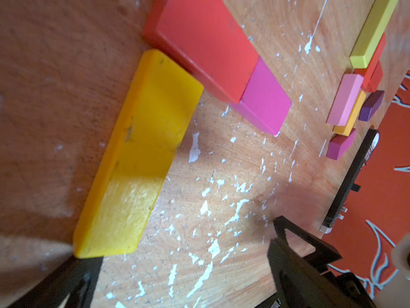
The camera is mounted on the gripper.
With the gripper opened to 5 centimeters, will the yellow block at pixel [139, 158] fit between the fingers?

Yep

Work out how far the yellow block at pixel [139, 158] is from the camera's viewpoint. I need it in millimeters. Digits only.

78

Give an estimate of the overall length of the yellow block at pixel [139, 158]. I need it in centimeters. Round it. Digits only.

9

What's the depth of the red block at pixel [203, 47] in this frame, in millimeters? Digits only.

78

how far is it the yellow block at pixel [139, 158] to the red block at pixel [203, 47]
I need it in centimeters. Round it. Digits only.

5

